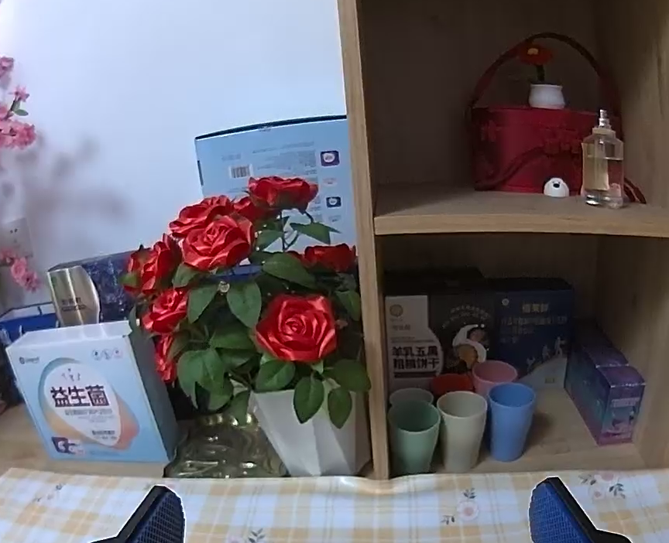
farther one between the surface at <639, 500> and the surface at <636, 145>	The surface at <636, 145>
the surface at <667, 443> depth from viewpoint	52.7 centimeters
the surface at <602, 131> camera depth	51.1 centimeters
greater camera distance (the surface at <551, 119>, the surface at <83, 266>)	The surface at <83, 266>
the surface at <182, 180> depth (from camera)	88.6 centimeters
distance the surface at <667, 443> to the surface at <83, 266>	97.2 centimeters
